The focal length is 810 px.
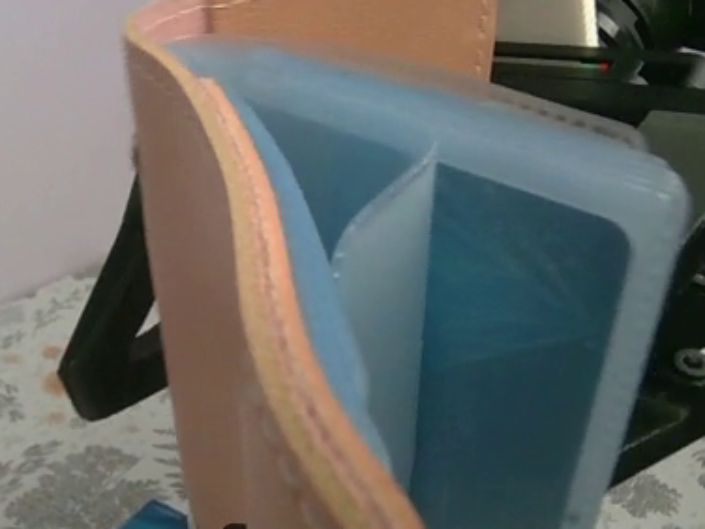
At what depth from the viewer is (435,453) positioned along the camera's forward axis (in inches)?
4.14

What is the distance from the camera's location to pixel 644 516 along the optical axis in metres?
0.624

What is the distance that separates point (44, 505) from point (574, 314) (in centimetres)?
56.3

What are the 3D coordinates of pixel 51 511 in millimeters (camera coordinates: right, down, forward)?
(-217, 177, 563)

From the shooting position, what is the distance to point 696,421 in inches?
6.19

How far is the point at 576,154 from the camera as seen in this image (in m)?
0.089

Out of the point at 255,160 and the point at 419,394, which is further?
the point at 419,394

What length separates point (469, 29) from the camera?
137 mm

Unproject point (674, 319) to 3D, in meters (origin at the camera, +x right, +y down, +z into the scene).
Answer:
(0.056, 0.010, 0.148)

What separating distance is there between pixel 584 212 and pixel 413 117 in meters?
0.021

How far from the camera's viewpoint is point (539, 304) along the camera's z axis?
0.304ft

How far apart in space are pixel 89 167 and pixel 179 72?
83.9 centimetres

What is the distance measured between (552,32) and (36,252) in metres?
0.777

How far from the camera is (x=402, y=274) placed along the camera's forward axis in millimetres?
91

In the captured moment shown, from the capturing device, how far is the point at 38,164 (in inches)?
32.11

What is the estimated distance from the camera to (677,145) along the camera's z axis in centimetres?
13.6

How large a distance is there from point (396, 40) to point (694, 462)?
658mm

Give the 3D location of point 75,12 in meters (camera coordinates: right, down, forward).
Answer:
(-0.282, -0.256, 0.805)

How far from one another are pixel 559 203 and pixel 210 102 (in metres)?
0.039
